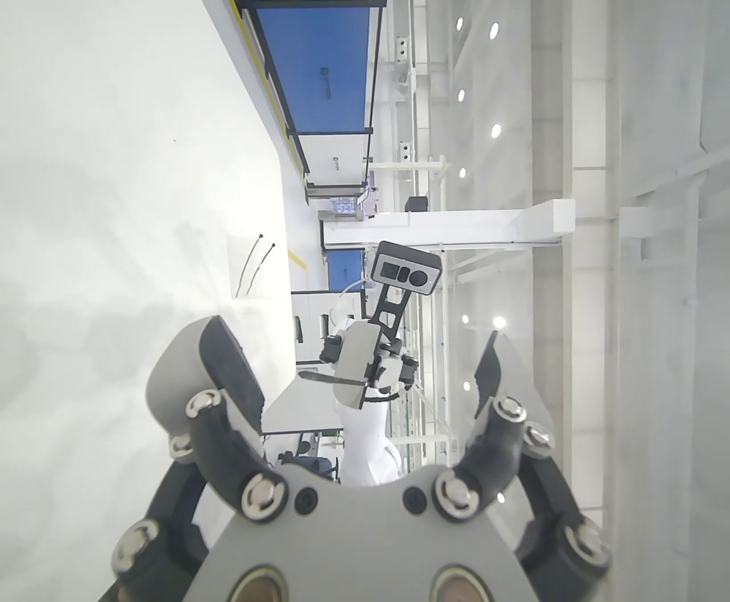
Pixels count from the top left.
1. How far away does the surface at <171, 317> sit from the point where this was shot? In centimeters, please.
Estimated at 26 cm.
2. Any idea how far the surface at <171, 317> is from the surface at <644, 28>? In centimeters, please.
Around 403 cm.
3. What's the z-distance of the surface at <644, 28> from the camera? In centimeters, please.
About 216 cm from the camera.
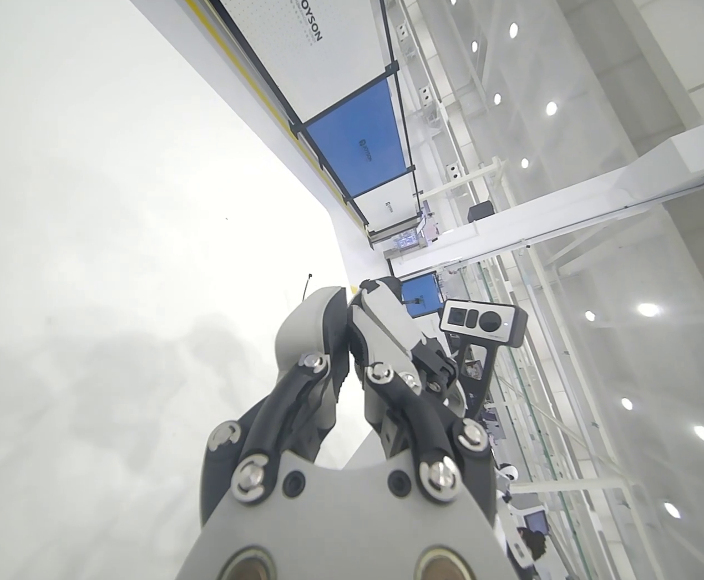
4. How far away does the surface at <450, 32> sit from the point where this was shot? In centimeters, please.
Estimated at 407 cm.
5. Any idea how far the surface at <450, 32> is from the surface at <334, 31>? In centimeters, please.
Around 427 cm.
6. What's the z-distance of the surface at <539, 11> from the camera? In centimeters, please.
About 285 cm from the camera.
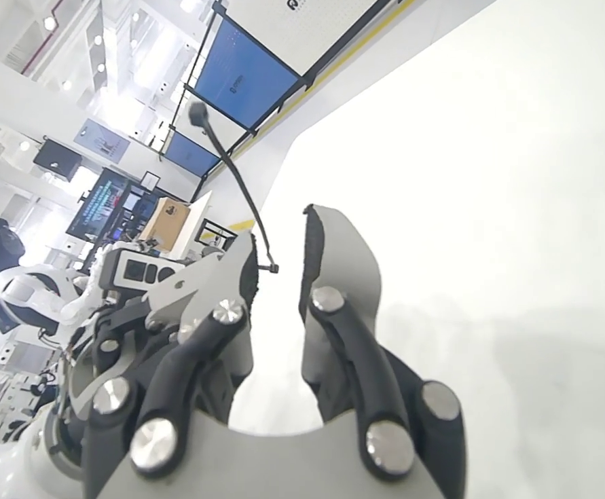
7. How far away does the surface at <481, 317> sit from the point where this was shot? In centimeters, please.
Estimated at 21 cm.
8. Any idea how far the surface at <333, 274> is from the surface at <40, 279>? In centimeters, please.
Around 156 cm.
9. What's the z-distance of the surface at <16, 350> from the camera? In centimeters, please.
About 377 cm from the camera.
